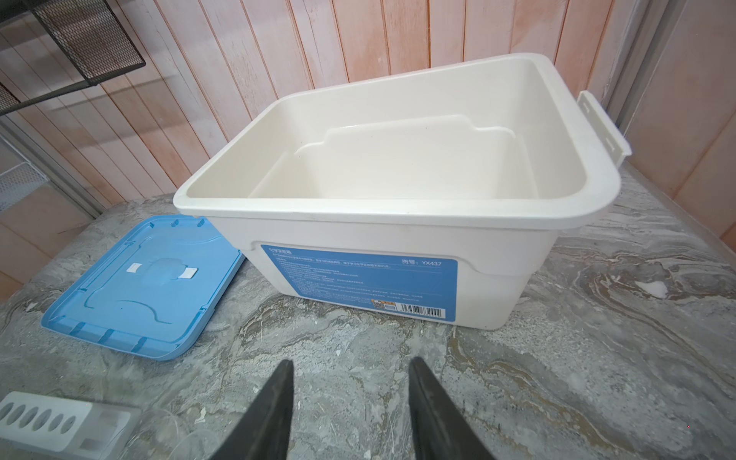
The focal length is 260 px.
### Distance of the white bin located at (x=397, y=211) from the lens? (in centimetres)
15.3 cm

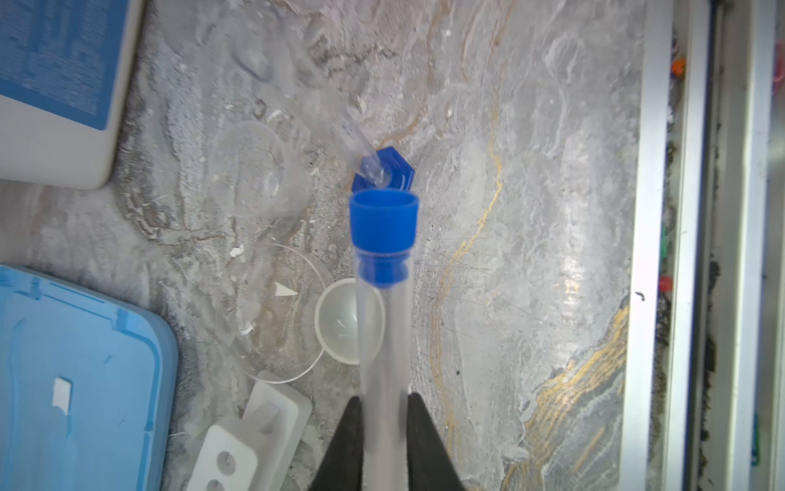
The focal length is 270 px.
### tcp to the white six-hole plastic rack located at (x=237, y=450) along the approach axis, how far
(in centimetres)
3.3 cm

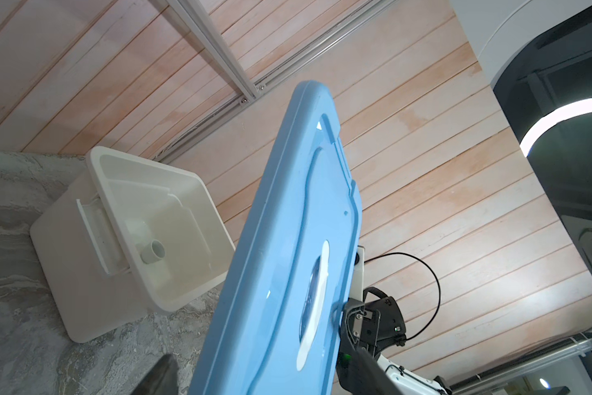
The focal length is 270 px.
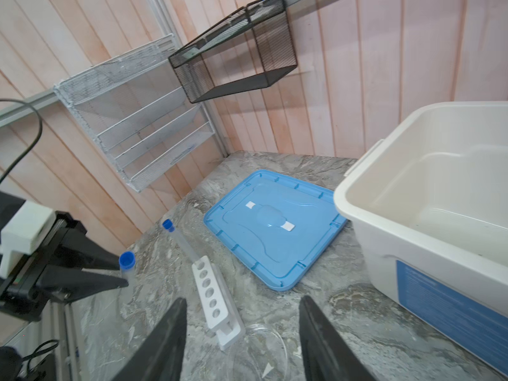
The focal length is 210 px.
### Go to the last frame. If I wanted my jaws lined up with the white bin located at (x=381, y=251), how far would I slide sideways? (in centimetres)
15.9 cm to the right

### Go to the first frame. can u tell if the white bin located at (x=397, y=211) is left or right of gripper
right

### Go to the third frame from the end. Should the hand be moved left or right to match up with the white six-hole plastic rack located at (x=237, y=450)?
left

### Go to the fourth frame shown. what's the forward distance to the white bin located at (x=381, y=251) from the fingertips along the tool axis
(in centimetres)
11.9 cm

